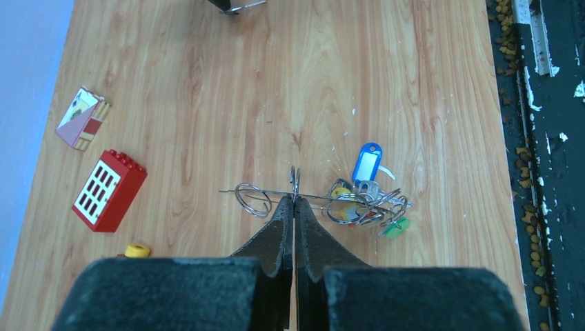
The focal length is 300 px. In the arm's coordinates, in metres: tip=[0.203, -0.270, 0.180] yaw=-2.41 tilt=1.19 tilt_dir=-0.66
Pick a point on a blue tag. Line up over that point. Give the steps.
Blue tag: pixel (370, 153)
Spot straight below the gripper: (363, 225)
Error right in the picture ~ 0.013 m
Error up in the picture ~ 0.070 m
Picture right, in the arm's axes = (cos(yaw), sin(yaw)) = (cos(-2.41), sin(-2.41)) = (-0.744, -0.668)
Picture up, in the arm's axes = (-sin(yaw), cos(yaw)) = (0.668, -0.744)
Move = error right * picture right + error up * picture up = 0.013 * (-0.744, -0.668) + 0.070 * (0.668, -0.744) = (0.037, -0.061) m
Target = tip + move = (0.203, -0.270) + (0.037, -0.061) = (0.240, -0.331) m
Distance to move = sqrt(0.037**2 + (-0.061)**2) = 0.071 m
Lined up before moving (within 0.02 m)? 0.071 >= 0.02, so no
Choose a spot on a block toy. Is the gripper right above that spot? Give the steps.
Block toy: pixel (114, 182)
Spot straight below the gripper: (363, 225)
Error right in the picture ~ -0.318 m
Error up in the picture ~ 0.059 m
Picture right, in the arm's axes = (cos(yaw), sin(yaw)) = (cos(-2.41), sin(-2.41)) = (-0.744, -0.668)
Picture up, in the arm's axes = (-sin(yaw), cos(yaw)) = (0.668, -0.744)
Move = error right * picture right + error up * picture up = -0.318 * (-0.744, -0.668) + 0.059 * (0.668, -0.744) = (0.276, 0.169) m
Target = tip + move = (0.203, -0.270) + (0.276, 0.169) = (0.479, -0.101) m
Distance to move = sqrt(0.276**2 + 0.169**2) = 0.324 m
Lined up (within 0.02 m)? 0.324 >= 0.02, so no
